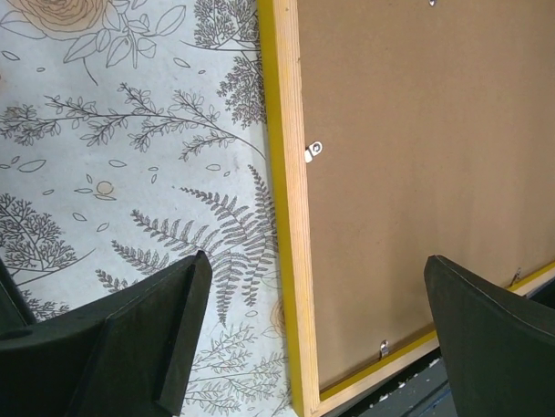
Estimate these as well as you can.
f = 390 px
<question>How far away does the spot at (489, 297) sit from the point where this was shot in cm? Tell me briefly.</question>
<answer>Roughly 9 cm from the viewpoint.</answer>
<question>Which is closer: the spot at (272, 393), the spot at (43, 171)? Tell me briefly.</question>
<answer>The spot at (43, 171), it seems.</answer>
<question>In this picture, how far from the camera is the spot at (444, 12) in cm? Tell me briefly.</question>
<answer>28 cm or so.</answer>
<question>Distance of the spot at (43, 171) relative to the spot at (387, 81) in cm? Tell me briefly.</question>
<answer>About 22 cm.</answer>
